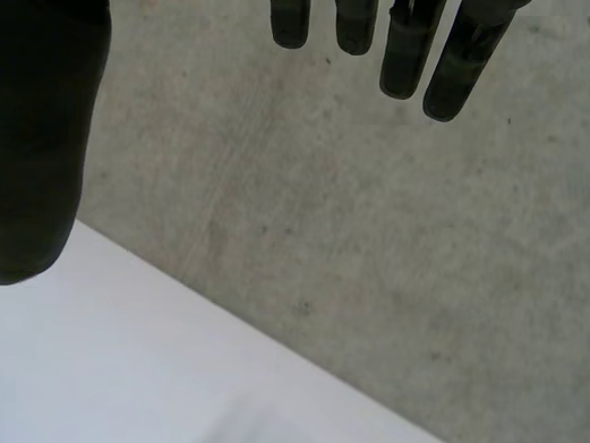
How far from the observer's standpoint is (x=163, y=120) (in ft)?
2.41

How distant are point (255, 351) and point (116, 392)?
9.33 inches

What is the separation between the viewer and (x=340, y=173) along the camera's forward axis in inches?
26.46

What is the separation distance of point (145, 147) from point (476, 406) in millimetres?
652

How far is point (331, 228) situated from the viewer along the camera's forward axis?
682 mm

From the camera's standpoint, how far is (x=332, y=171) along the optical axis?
2.213 ft

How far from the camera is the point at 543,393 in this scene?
0.63 m

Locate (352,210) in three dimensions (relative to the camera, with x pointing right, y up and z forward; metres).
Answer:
(0.085, 0.017, 0.672)

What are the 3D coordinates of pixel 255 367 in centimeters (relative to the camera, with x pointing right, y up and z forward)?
(-5.5, -20.3, 62.1)

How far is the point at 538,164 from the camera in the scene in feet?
1.99

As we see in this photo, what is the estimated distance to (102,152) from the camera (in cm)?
77.0

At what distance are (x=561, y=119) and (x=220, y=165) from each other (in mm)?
485

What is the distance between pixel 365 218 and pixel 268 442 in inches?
13.01

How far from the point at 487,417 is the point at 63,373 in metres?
0.56

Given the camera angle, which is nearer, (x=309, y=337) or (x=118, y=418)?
(x=118, y=418)

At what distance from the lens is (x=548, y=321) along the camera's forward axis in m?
0.62

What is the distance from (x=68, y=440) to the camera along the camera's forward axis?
1.260 feet

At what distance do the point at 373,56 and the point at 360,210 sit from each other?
0.22m

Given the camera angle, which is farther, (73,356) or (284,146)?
(284,146)

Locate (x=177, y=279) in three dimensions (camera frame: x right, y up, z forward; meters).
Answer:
(-0.201, -0.098, 0.753)
